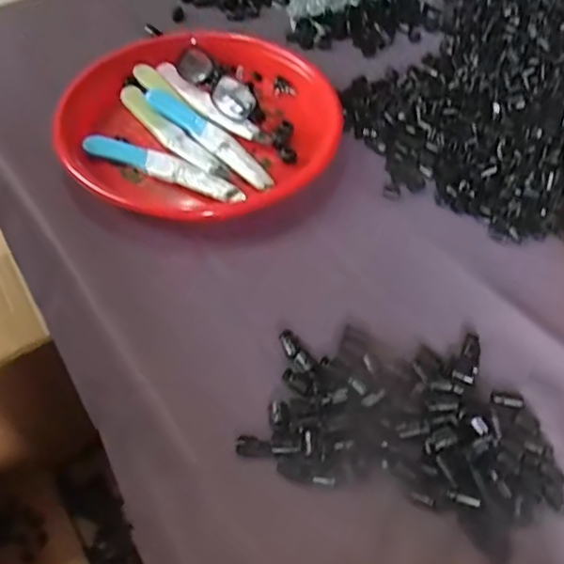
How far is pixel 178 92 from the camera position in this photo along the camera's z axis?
57.8 centimetres

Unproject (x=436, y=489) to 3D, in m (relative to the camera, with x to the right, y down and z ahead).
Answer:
(0.094, 0.126, 0.352)

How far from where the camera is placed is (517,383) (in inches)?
15.72

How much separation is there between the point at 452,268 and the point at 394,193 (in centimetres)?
9.3

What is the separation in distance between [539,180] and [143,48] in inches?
16.32

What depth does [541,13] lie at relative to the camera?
0.619 m

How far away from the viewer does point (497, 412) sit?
379 millimetres

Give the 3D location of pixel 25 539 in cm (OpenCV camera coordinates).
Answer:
(-35.1, 35.2, 79.5)

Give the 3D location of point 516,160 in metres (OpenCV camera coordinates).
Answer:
(0.210, -0.109, 0.519)

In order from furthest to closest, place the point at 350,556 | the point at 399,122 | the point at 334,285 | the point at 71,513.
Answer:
the point at 71,513 > the point at 399,122 > the point at 334,285 > the point at 350,556

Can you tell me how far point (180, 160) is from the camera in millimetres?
519

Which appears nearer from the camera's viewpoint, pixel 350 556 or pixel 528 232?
pixel 350 556

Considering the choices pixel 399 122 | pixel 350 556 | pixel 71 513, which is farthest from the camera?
pixel 71 513

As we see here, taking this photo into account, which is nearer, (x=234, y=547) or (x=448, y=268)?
(x=234, y=547)

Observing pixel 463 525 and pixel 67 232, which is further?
pixel 67 232

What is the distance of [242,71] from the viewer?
24.39 inches

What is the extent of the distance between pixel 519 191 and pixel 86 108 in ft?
1.314

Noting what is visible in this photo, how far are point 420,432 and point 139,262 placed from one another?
249mm

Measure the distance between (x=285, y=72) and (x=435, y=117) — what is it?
16.1cm

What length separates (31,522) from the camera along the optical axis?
79.7cm

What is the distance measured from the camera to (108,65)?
577 millimetres

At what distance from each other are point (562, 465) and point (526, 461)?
23mm

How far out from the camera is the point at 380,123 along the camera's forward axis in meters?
0.557
